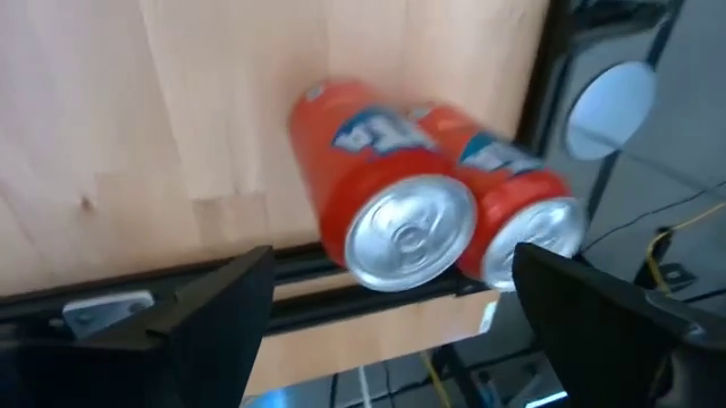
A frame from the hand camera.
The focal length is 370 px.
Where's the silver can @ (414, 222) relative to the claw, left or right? right
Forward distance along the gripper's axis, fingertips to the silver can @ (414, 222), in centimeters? 5.2
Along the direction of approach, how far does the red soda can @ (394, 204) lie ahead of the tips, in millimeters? 46
